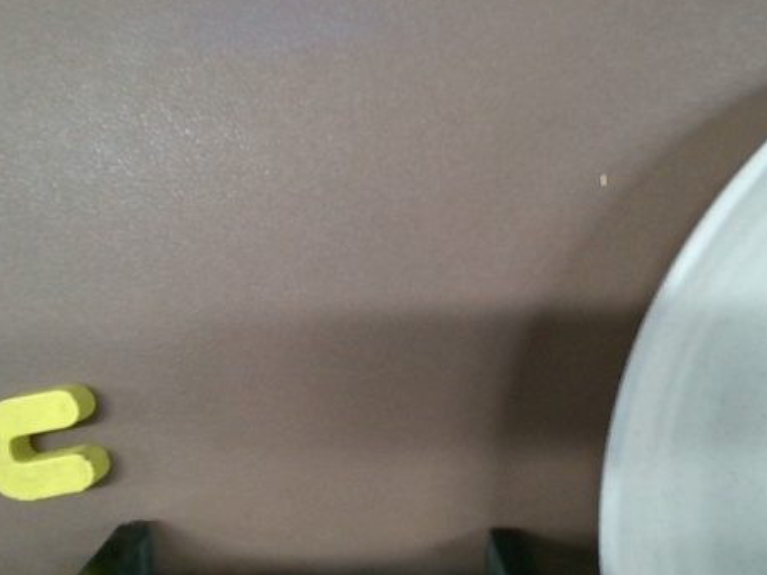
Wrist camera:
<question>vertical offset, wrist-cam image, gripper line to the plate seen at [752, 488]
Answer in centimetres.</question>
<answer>2.5 cm up</answer>
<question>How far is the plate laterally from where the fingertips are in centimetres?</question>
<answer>9.3 cm to the right</answer>
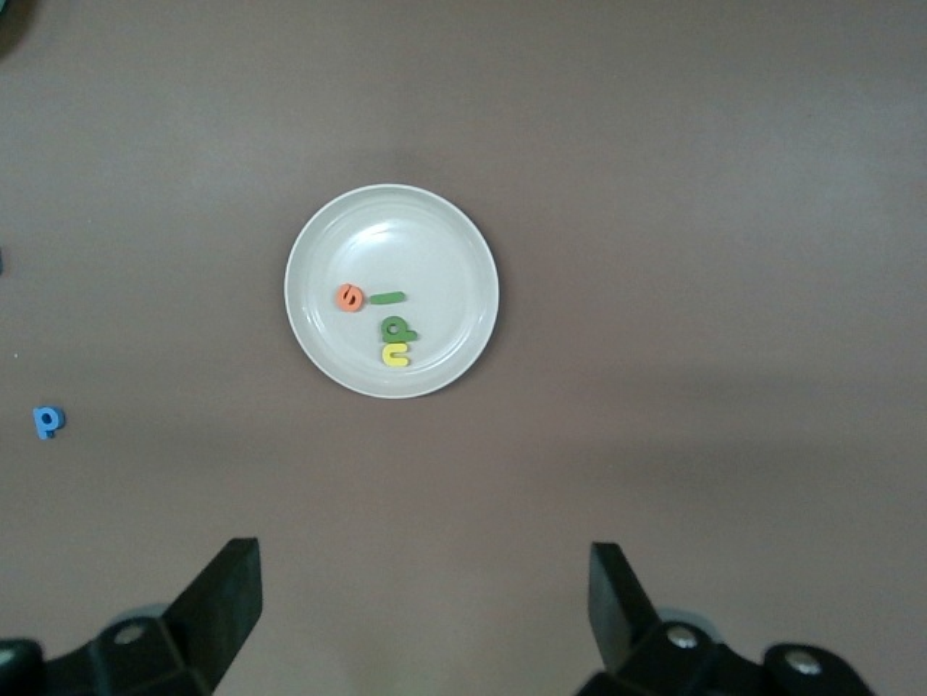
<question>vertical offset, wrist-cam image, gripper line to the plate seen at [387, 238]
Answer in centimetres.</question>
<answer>12.2 cm up</answer>
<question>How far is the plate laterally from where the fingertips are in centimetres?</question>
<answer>6.1 cm to the left</answer>
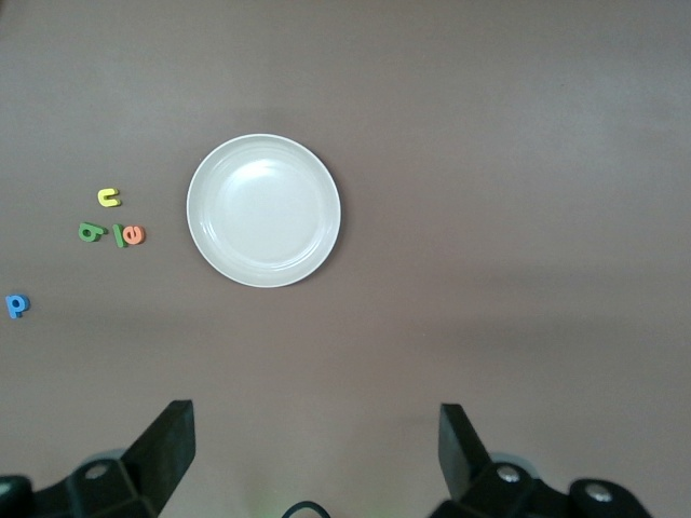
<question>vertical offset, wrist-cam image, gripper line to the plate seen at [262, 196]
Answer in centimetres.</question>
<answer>9.8 cm up</answer>
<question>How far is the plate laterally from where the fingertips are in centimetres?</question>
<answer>9.9 cm to the left</answer>
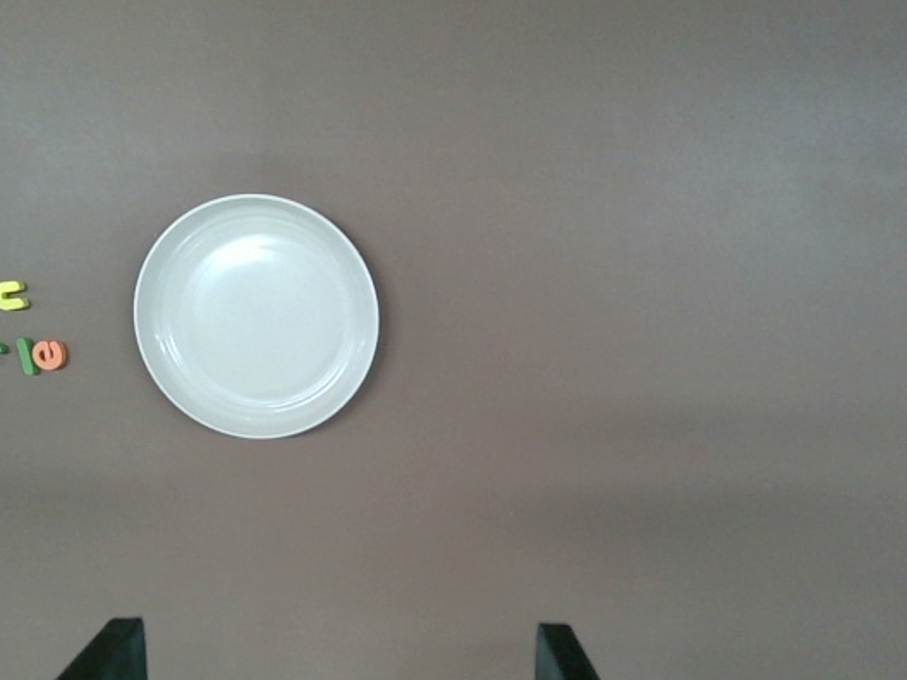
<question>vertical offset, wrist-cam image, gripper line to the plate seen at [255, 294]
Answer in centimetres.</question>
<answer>9.8 cm up</answer>
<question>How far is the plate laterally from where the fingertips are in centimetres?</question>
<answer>9.9 cm to the left</answer>
